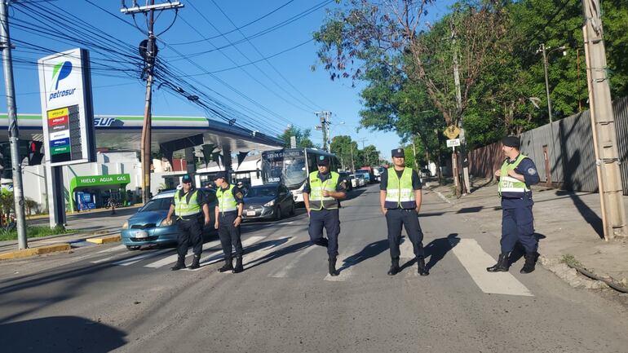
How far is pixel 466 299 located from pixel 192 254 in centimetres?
656

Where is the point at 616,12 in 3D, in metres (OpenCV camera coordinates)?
(16.40, -8.87, 28.14)

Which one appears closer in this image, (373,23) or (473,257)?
(473,257)

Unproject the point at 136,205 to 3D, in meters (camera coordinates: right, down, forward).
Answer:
(-16.68, 2.68, 48.91)

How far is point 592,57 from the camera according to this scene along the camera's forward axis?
841cm

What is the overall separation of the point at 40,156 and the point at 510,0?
68.4 feet

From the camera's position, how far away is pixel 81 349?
4.96 m

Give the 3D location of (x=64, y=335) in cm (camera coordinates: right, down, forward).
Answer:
(-261, 166, 543)

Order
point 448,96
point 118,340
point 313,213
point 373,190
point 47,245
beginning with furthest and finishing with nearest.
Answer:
point 373,190, point 448,96, point 47,245, point 313,213, point 118,340

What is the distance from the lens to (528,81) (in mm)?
34094

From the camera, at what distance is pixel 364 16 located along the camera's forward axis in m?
21.1

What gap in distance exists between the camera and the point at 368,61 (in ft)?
72.3

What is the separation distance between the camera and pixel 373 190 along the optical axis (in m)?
41.8

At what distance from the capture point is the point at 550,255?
26.4 feet

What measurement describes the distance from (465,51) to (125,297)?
1904 cm

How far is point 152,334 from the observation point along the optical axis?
209 inches

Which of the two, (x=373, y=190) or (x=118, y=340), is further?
(x=373, y=190)

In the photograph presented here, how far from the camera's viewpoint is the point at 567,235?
31.3 ft

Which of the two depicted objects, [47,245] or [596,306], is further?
[47,245]

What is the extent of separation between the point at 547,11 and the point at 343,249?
92.3ft

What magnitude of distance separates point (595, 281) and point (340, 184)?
11.9 feet

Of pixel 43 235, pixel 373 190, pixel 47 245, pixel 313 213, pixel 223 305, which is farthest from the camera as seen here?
pixel 373 190

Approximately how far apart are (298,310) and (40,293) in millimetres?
4218
